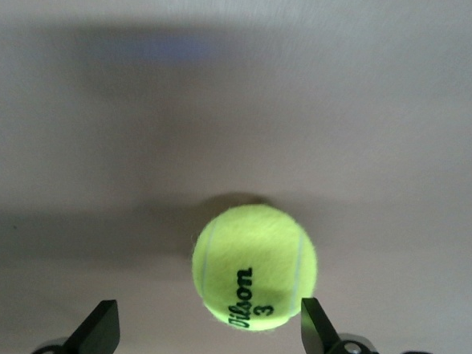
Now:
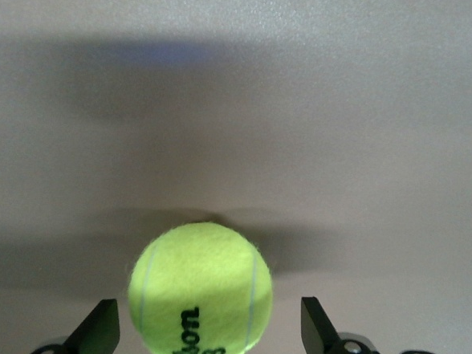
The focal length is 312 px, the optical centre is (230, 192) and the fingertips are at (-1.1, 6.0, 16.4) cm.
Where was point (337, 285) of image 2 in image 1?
[364, 257]
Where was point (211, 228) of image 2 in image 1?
[263, 207]
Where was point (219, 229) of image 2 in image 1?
[270, 208]
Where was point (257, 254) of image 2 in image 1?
[302, 231]
